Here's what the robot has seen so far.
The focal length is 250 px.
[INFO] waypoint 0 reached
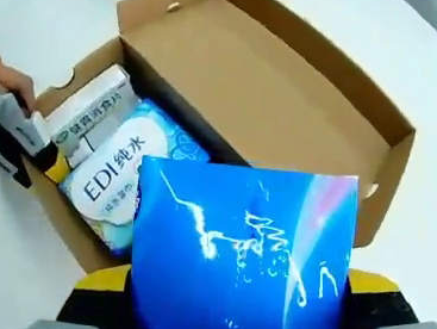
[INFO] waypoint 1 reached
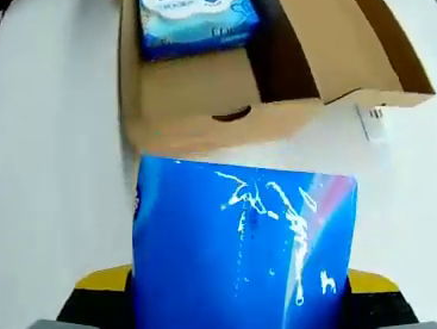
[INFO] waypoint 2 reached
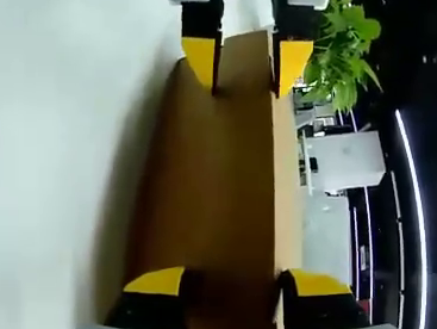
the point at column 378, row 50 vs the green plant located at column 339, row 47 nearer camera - The green plant located at column 339, row 47.
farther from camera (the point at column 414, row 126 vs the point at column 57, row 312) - The point at column 414, row 126.
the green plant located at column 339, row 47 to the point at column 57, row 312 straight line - 67 centimeters.
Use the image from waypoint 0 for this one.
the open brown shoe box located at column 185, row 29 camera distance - 24 centimeters.
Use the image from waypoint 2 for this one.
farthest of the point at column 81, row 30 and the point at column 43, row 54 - The point at column 81, row 30.
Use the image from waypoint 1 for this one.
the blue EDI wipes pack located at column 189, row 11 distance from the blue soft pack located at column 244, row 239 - 24 centimeters.
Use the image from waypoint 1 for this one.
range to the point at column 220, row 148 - 26 centimeters.
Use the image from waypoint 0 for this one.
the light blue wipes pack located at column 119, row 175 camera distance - 22 centimeters.
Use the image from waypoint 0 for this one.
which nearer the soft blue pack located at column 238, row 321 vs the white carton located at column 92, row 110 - The soft blue pack.
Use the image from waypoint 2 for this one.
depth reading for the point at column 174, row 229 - 13 centimeters.
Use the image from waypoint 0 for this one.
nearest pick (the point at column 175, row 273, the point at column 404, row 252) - The point at column 175, row 273.
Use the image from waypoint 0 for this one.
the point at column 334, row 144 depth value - 22 centimeters.
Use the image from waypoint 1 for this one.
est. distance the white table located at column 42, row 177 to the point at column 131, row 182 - 11 centimeters.
